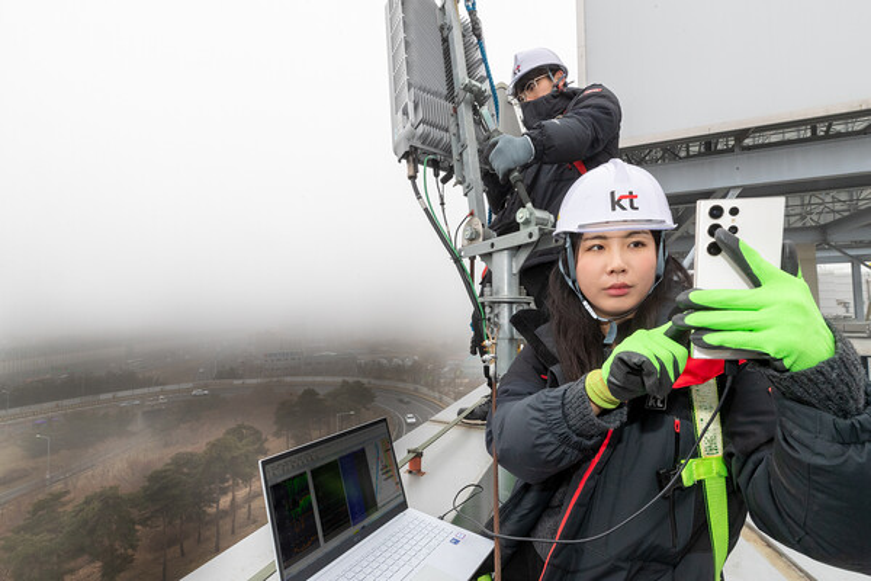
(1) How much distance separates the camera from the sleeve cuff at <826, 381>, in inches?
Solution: 17.3 in
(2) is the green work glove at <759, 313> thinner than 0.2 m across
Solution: Yes
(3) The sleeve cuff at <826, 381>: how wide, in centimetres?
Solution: 10.0 cm
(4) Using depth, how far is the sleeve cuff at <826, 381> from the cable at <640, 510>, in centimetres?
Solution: 27.3 cm
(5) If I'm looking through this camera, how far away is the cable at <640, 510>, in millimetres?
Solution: 557 mm
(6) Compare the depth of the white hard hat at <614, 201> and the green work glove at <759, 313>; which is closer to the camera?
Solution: The green work glove
